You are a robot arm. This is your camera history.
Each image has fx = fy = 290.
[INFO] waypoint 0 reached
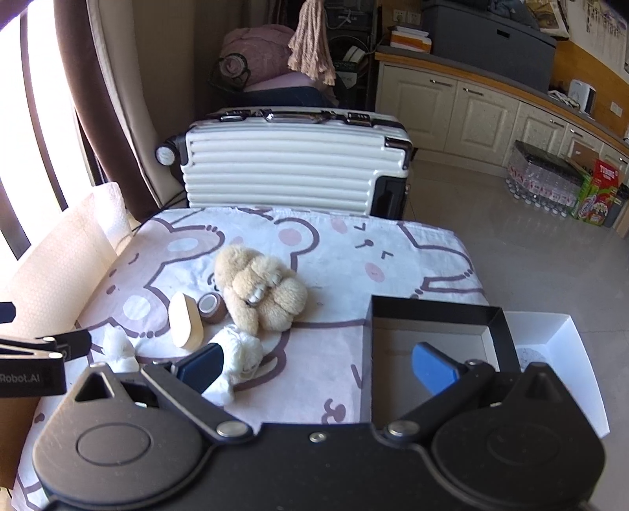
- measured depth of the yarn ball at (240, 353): 327 millimeters
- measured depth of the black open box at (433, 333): 400 millimeters
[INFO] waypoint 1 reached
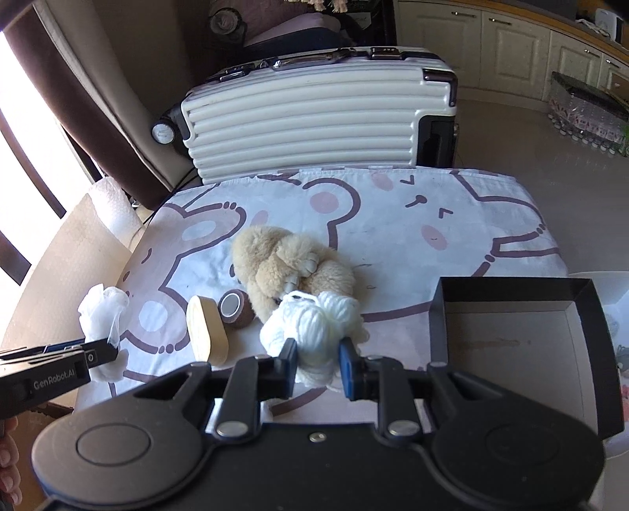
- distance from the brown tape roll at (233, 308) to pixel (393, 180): 311 millimeters
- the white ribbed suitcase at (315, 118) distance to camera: 416 millimeters
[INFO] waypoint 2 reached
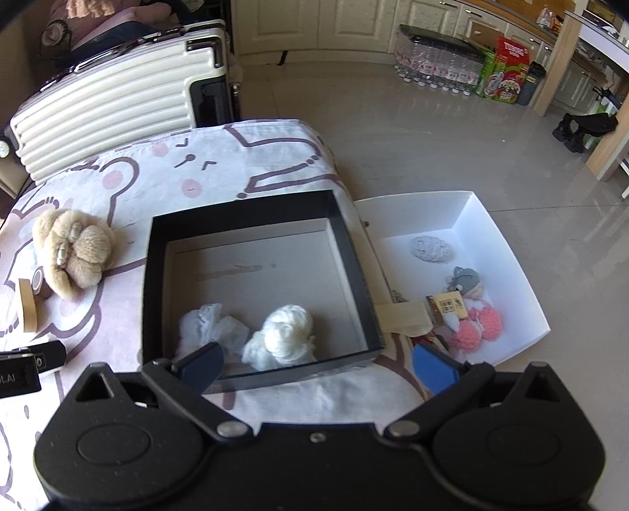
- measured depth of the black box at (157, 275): 260 millimeters
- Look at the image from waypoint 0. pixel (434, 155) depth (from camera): 1275 millimeters
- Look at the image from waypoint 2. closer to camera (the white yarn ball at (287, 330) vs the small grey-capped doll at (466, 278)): The white yarn ball
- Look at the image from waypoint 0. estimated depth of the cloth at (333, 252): 527 millimeters
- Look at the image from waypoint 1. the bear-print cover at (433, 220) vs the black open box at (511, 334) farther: The bear-print cover
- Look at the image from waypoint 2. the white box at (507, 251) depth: 442 millimeters
